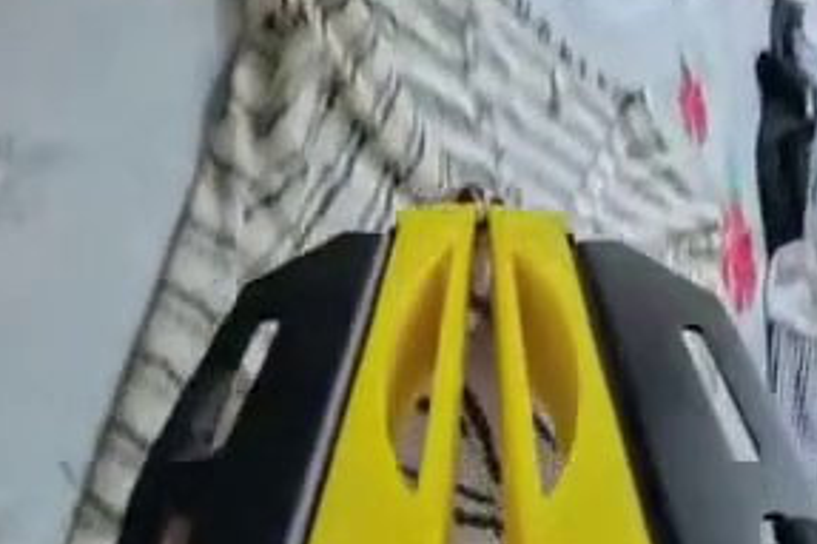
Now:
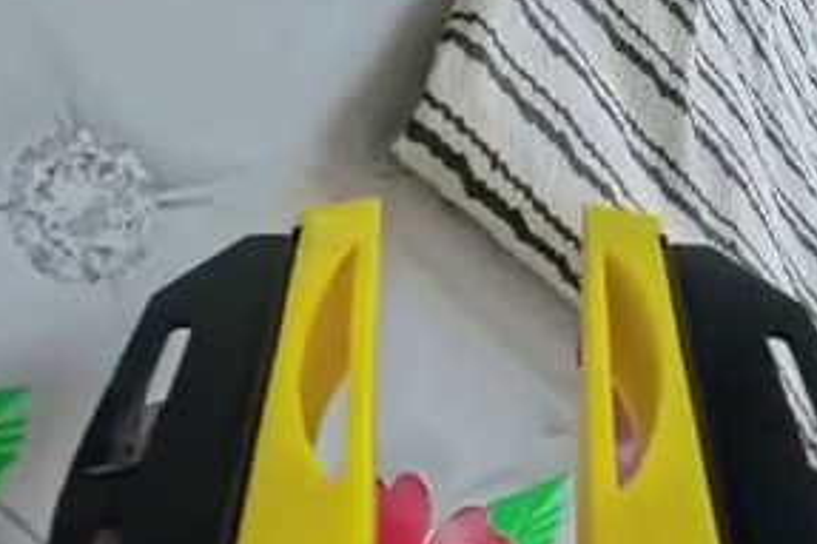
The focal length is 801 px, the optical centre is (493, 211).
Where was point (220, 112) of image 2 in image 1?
out of view
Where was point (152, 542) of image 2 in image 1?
on the gripper
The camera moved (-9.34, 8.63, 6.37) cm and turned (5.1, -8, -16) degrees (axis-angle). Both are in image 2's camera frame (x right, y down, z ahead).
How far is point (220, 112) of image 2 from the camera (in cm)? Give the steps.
Same point in image 1: out of view, so can't triangulate
Estimated depth ≈ 17.4 cm
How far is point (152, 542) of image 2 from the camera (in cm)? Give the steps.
Same point in image 1: it moves with the camera, so can't triangulate
Estimated depth ≈ 7.0 cm
